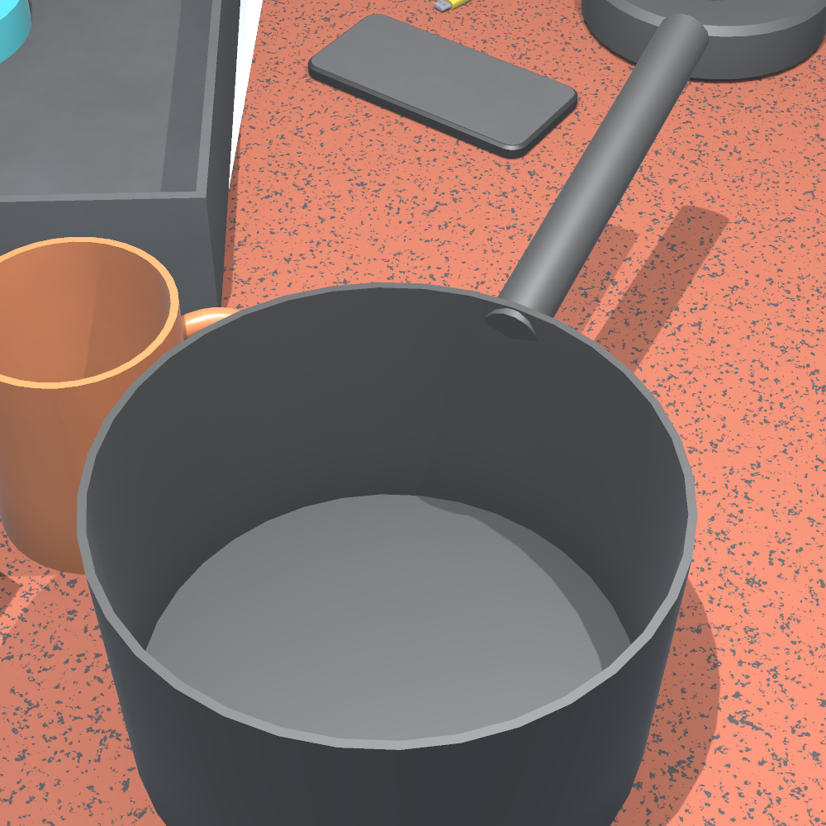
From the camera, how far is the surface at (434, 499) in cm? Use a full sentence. The z-distance from the camera to the surface at (434, 499) is 66.3 cm.
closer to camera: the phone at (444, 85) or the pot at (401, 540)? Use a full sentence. Between the phone at (444, 85) and the pot at (401, 540), the one closer to the camera is the pot.
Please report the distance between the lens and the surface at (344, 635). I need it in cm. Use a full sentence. The surface at (344, 635) appears at a camera distance of 61.4 cm.
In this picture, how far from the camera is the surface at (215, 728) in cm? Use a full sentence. The camera sees the surface at (215, 728) at a depth of 46.6 cm.
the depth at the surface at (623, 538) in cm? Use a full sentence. The estimated depth of the surface at (623, 538) from the camera is 59.7 cm.
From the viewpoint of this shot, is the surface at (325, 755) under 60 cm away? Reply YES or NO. YES.
